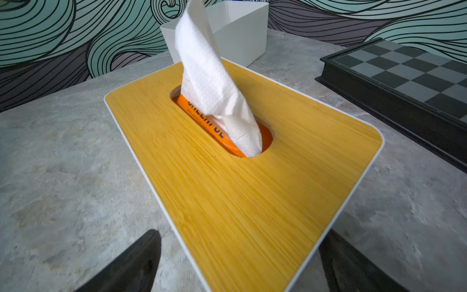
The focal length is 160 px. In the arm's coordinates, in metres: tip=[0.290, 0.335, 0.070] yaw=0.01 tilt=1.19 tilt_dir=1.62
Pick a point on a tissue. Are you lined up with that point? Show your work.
Tissue: at (206, 68)
Where the gripper would land, going straight down: (238, 237)
Gap right in the picture ≈ -0.011 m
Gap up in the picture ≈ 0.057 m
Picture right, in the arm's axes = (cos(yaw), sin(yaw)) = (cos(0.01), sin(0.01)) = (1.000, 0.010)
Picture up, in the arm's axes = (-sin(yaw), cos(yaw)) = (-0.010, 1.000)
Move = gap right × picture right + gap up × picture up = -0.011 × (1.000, 0.010) + 0.057 × (-0.010, 1.000) = (-0.012, 0.057) m
New position = tip + move = (0.290, 0.335) + (-0.012, 0.057) = (0.278, 0.392) m
Distance to move = √((-0.012)² + 0.057²) = 0.058 m
Lined up (within 0.02 m)? 0.058 ≥ 0.02, so no
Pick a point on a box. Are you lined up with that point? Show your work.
Box: at (237, 43)
Where the gripper would land, going straight down: (238, 237)
Gap right in the picture ≈ -0.007 m
Gap up in the picture ≈ 0.335 m
Picture right, in the arm's axes = (cos(yaw), sin(yaw)) = (cos(0.01), sin(0.01)) = (1.000, 0.010)
Picture up, in the arm's axes = (-sin(yaw), cos(yaw)) = (-0.010, 1.000)
Move = gap right × picture right + gap up × picture up = -0.007 × (1.000, 0.010) + 0.335 × (-0.010, 1.000) = (-0.010, 0.335) m
New position = tip + move = (0.290, 0.335) + (-0.010, 0.335) = (0.280, 0.670) m
Distance to move = √((-0.010)² + 0.335²) = 0.335 m
Lined up (within 0.02 m)? 0.335 ≥ 0.02, so no
